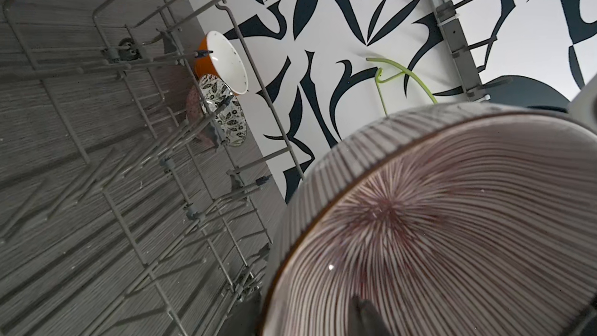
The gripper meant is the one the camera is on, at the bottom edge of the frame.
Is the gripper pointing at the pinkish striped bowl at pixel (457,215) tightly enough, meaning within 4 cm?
No.
